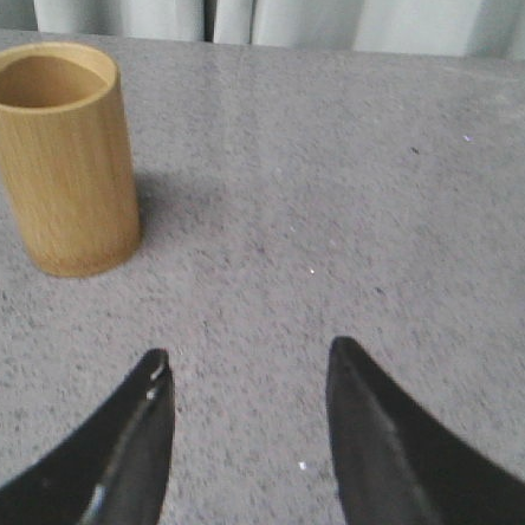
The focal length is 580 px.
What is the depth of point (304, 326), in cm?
35.8
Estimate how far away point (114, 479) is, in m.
0.069
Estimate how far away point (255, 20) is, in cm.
63.8
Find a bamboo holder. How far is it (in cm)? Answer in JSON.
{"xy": [51, 128], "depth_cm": 29.6}
